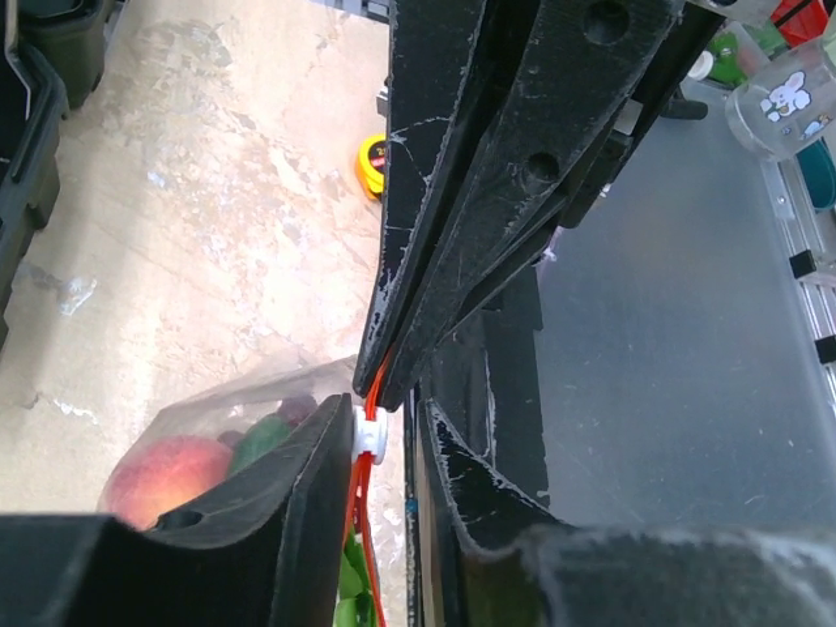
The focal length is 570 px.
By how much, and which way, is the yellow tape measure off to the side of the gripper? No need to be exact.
30 mm to the left
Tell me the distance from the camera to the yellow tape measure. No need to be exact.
509 mm
